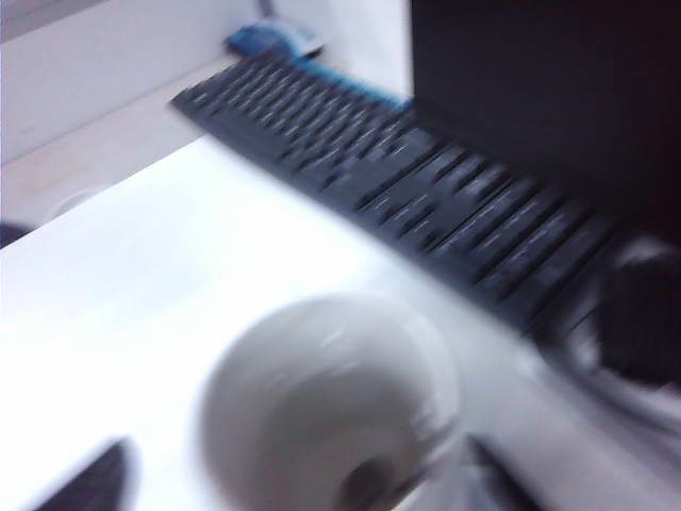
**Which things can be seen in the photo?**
A white cup, a black keyboard, a blue object at the back, a large black panel-like object, a white surface and dark gripper tips are in view.

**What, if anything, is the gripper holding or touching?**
The gripper doesn't clearly hold anything; its tips are at either side of the white cup, but the blur hides whether they touch it.

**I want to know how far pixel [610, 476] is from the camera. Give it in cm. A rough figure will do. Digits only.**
24

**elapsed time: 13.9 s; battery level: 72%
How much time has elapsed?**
The elapsed time is 13.9 s.

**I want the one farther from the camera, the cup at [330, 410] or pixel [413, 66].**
pixel [413, 66]

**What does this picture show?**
A blurry close view of a white desk shows a pale cup in front of a dark keyboard, with a large black object behind it and dark gripper tips at the bottom edge.

